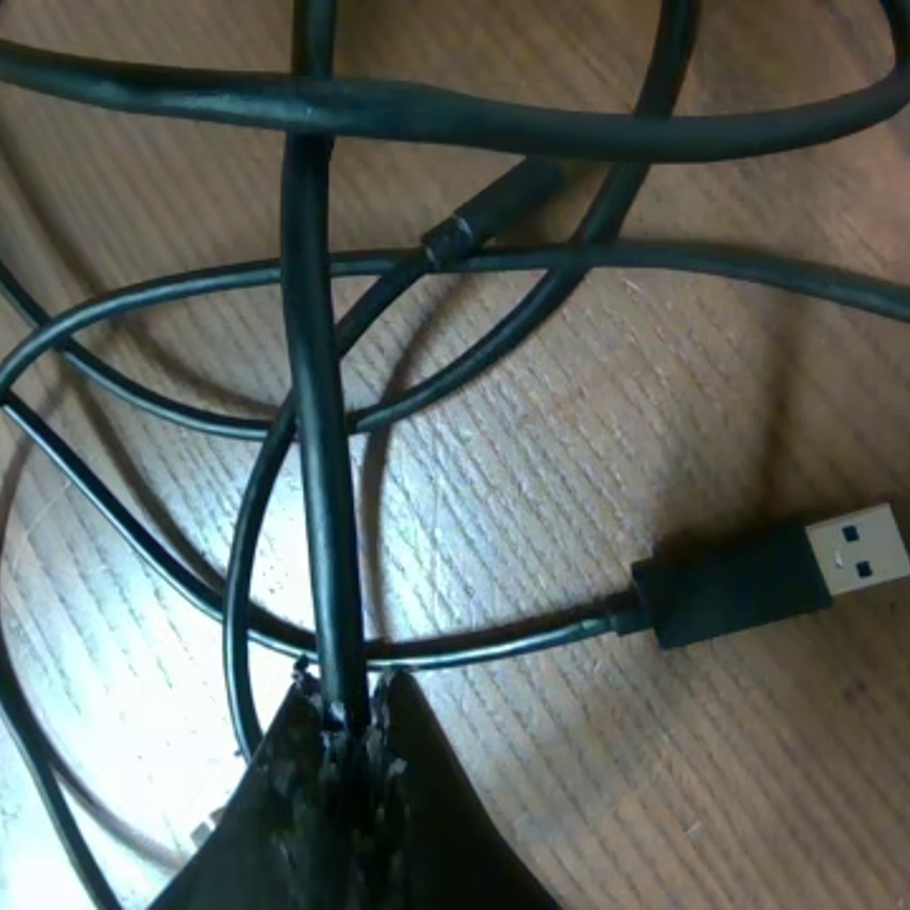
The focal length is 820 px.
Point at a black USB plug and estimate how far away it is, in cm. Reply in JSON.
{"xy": [762, 580], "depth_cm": 13.2}
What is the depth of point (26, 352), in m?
0.181
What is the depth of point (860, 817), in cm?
13.3
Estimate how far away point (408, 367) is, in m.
0.159
